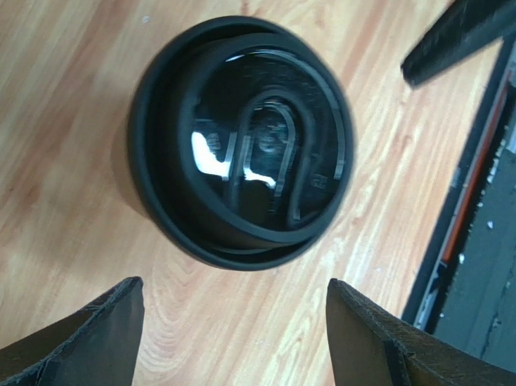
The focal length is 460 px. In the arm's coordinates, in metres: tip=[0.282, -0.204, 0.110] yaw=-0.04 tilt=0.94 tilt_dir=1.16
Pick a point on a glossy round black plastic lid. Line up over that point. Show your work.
Glossy round black plastic lid: pixel (240, 146)
Going straight down, the gripper lands at: (148, 266)
Gap right in the image ~ -0.001 m
Gap up in the image ~ 0.047 m
Image right, in the arm's axes = (cos(yaw), sin(yaw)) = (cos(-0.04), sin(-0.04)) = (0.999, -0.040)
Image up, in the arm's axes = (-sin(yaw), cos(yaw)) = (0.040, 0.999)
Move = gap right * image right + gap up * image up = -0.001 * (0.999, -0.040) + 0.047 * (0.040, 0.999) = (0.001, 0.047) m
Target = tip + move = (0.282, -0.204) + (0.001, 0.047) = (0.283, -0.157) m
Distance to move = sqrt(0.001**2 + 0.047**2) = 0.047 m
Lined up before the move (within 0.02 m)? 0.047 >= 0.02, so no
